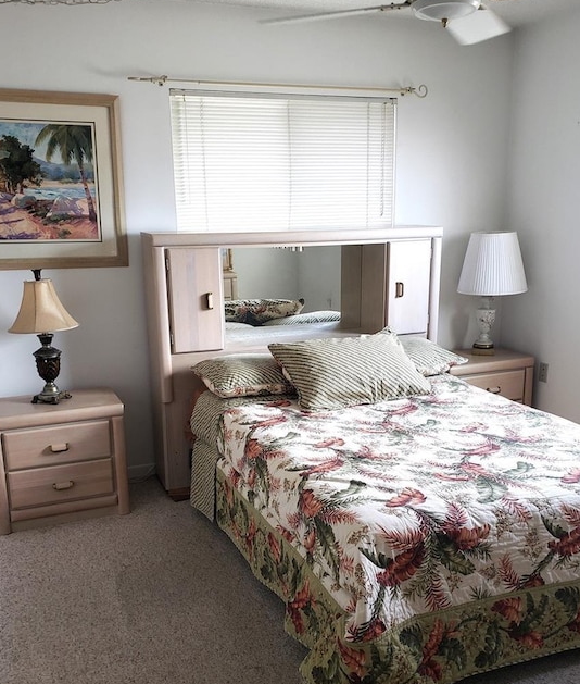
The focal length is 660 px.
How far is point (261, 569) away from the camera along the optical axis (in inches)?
93.6

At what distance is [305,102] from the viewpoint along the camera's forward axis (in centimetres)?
347

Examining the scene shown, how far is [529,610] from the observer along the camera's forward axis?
1911 mm

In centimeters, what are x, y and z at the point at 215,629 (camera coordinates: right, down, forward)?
(-25, 97, 224)

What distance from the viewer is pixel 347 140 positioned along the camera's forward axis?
360cm

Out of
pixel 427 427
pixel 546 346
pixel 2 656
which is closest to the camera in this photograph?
pixel 2 656

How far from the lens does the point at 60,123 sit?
121 inches

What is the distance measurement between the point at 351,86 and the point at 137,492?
7.90ft

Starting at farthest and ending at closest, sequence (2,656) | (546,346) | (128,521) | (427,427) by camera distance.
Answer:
(546,346) → (128,521) → (427,427) → (2,656)

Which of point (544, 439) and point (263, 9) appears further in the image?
point (263, 9)

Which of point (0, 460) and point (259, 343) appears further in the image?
point (259, 343)

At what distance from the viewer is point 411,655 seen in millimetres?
1729

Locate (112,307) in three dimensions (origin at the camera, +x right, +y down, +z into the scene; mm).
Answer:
(-888, -175, 3302)

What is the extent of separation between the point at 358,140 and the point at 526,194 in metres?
1.07

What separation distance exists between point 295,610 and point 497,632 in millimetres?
596

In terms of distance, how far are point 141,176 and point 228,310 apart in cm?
79

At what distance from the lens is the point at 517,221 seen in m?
3.93

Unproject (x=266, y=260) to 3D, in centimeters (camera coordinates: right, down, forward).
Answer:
(-12, -42, 339)

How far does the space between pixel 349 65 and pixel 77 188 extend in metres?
1.58

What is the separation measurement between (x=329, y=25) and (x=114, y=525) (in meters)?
2.72

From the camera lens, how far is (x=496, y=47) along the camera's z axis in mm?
3771

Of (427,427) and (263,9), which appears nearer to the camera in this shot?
(427,427)

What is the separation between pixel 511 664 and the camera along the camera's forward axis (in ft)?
6.46
